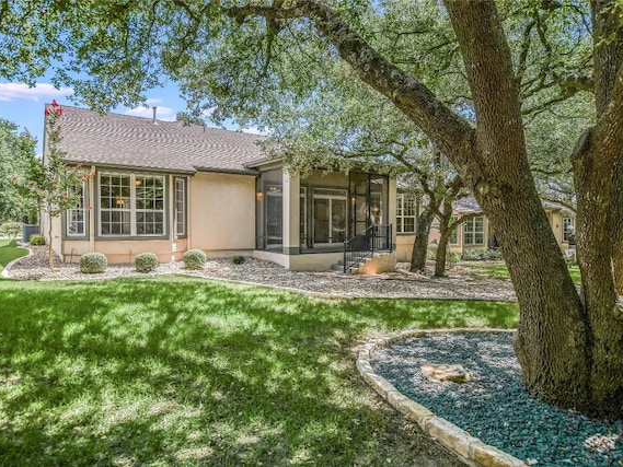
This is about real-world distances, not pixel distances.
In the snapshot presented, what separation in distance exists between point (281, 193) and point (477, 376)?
11.6m

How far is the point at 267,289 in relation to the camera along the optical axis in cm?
912

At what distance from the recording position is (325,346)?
5.21 metres

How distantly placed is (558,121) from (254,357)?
11.4 m

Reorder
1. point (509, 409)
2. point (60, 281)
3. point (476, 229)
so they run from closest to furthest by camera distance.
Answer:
point (509, 409)
point (60, 281)
point (476, 229)

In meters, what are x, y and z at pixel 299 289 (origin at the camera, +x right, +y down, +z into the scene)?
(-0.28, 1.34, 9.42)

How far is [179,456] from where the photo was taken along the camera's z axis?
273 cm

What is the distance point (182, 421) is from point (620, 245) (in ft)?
13.5

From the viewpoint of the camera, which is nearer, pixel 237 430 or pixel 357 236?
pixel 237 430

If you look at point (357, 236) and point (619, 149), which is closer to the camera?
point (619, 149)

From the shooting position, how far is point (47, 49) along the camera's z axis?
659 centimetres

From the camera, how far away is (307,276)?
12.0 meters

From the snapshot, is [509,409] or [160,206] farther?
[160,206]

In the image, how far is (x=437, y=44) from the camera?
816cm

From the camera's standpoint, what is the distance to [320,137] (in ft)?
36.9

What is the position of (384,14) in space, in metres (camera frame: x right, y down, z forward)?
(1.58, -4.70, 8.37)

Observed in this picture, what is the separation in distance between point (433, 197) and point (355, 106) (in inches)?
176

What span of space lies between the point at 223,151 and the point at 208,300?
10.5m

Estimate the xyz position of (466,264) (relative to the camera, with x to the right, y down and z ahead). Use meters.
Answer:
(7.65, 1.51, 19.02)

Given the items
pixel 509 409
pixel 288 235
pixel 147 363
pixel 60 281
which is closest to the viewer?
pixel 509 409

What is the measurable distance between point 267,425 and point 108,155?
12553 millimetres

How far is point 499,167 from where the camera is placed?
329 centimetres

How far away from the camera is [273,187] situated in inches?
600
